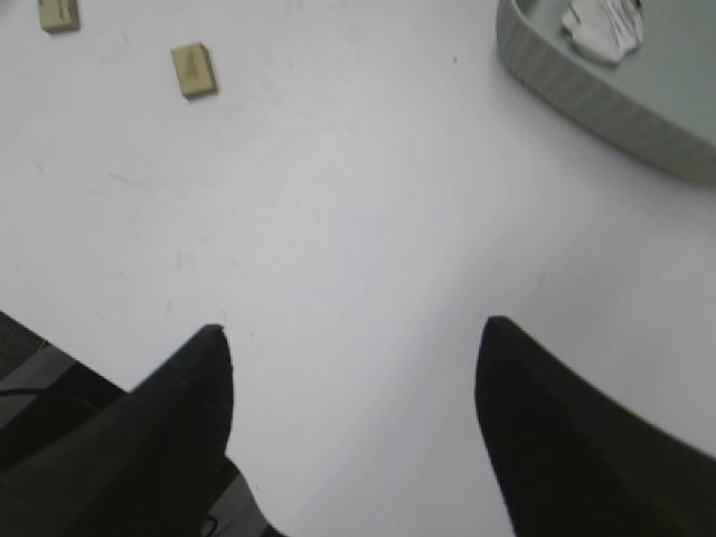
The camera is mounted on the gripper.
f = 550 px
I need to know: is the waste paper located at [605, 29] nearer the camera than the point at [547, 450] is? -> No
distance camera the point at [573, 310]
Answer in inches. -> Approximately 13.8 in
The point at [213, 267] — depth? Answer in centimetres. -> Approximately 36.6 cm
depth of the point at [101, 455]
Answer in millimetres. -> Approximately 71 mm
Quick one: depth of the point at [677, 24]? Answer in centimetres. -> Approximately 34.3 cm
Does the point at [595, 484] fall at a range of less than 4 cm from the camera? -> No
